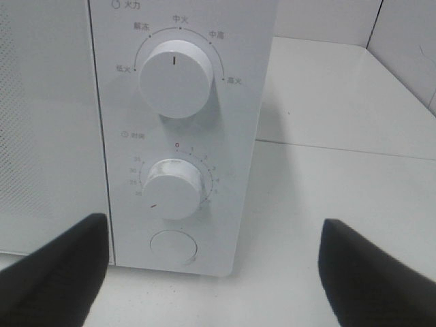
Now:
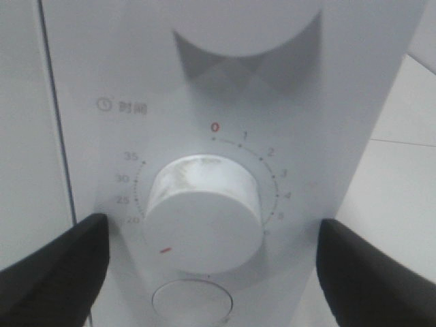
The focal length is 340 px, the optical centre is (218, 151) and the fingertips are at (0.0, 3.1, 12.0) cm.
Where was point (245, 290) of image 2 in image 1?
[203, 239]
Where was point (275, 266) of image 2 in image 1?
[218, 222]
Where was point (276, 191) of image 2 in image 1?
[211, 177]
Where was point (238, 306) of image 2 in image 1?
[200, 250]
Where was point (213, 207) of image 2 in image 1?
[174, 183]
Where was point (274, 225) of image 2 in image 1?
[213, 197]
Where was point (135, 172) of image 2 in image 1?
[139, 167]
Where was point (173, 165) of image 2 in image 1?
[157, 163]
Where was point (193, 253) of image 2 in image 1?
[167, 208]
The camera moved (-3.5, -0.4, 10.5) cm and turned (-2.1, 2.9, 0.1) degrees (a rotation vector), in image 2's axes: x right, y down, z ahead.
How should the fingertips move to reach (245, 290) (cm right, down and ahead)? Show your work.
Same point in image 1: (203, 239)
Lens distortion: small
Without the rotation = (203, 239) rotated by (2.1, -2.9, -0.1) degrees = (186, 226)
Parallax in y = 226 − 290 = -64 px
Pixels from centre = 226 − 151 = 75 px
Depth = (focal length × move down − pixels from centre × move ahead) ÷ parallax = (340 × (-0.4) − 75 × 10.5) ÷ (-64) = (-136 − 787.5) ÷ (-64) = -923.5 ÷ (-64) = 14.4 cm
Right of the camera = (x − centre x) × depth ÷ focal length = (245 − 218) × 14.4 ÷ 340 = 1.1 cm
Down from the camera = (y − centre y) × depth ÷ focal length = (290 − 151) × 14.4 ÷ 340 = 5.9 cm
Offset = (right, down, depth) − fingertips = (1.1, 5.9, 14.4) − (0.0, 3.1, 12.0) = (1.1, 2.8, 2.4) cm
Between the fingers? no
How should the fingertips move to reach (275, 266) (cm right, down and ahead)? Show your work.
Same point in image 1: (218, 222)
Lens distortion: small
Without the rotation = (218, 222) rotated by (2.1, -2.9, -0.1) degrees = (201, 209)
Parallax in x = 201 − 275 = -74 px
Pixels from centre = 201 − 218 = -17 px
Depth = (focal length × move right − pixels from centre × move ahead) ÷ parallax = (340 × (-3.5) − (-17) × 10.5) ÷ (-74) = (-1190 − (-178.5)) ÷ (-74) = -1011.5 ÷ (-74) = 13.7 cm
Right of the camera = (x − centre x) × depth ÷ focal length = (275 − 218) × 13.7 ÷ 340 = 2.3 cm
Down from the camera = (y − centre y) × depth ÷ focal length = (266 − 151) × 13.7 ÷ 340 = 4.6 cm
Offset = (right, down, depth) − fingertips = (2.3, 4.6, 13.7) − (0.0, 3.1, 12.0) = (2.3, 1.5, 1.7) cm
Between the fingers? no
